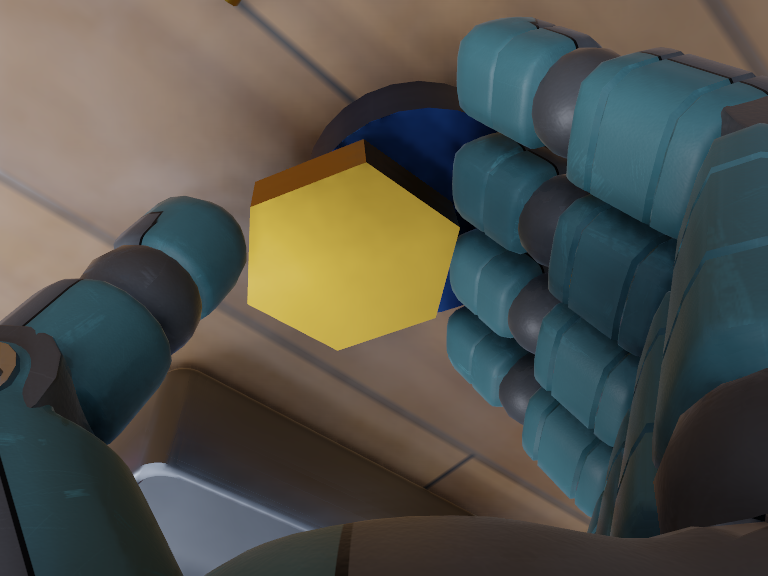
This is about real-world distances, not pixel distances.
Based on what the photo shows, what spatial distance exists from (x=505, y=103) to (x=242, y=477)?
0.160 metres

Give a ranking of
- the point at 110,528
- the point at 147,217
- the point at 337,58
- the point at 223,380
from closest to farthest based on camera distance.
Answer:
the point at 110,528 < the point at 147,217 < the point at 337,58 < the point at 223,380

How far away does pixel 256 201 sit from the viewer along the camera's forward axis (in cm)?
16.4

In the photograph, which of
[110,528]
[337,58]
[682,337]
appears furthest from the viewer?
[337,58]

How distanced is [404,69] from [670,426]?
0.467 feet

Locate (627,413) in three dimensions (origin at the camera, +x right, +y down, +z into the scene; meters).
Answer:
(0.049, 0.025, 0.124)

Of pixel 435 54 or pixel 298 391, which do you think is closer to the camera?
pixel 435 54

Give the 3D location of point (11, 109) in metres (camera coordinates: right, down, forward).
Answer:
(-0.108, -0.052, 0.180)

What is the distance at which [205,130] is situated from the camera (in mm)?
188

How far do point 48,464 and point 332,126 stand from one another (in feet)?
0.404

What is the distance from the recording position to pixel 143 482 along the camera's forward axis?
27.7cm

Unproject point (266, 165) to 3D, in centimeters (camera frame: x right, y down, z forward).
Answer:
(-3.7, -3.9, 19.6)

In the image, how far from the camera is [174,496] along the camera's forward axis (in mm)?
285

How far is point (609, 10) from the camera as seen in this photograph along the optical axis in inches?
6.93

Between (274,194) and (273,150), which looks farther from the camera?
(273,150)

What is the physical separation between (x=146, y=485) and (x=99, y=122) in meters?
0.169

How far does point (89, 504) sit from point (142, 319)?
4.9 cm

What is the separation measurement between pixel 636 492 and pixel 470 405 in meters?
0.196

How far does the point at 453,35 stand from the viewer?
0.580 ft

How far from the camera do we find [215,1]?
167mm

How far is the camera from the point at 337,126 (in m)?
0.181

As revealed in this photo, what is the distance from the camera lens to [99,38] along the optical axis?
0.170 m

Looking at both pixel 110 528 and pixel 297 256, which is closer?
pixel 110 528
